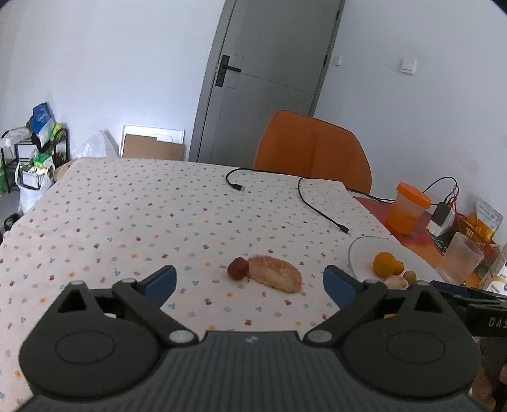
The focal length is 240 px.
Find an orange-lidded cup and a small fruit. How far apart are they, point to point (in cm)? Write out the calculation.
Orange-lidded cup: at (411, 202), depth ≈ 47.8 cm
Small fruit: at (238, 269), depth ≈ 26.3 cm
Difference in the image plane ≈ 41.0 cm
Depth difference = 47.8 - 26.3 = 21.5 cm
Distance = √(difference in the image plane² + depth difference²) = √(41.0² + 21.5²) = 46.3 cm
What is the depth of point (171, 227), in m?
0.323
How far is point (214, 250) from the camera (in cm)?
30.8
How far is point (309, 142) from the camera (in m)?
0.825
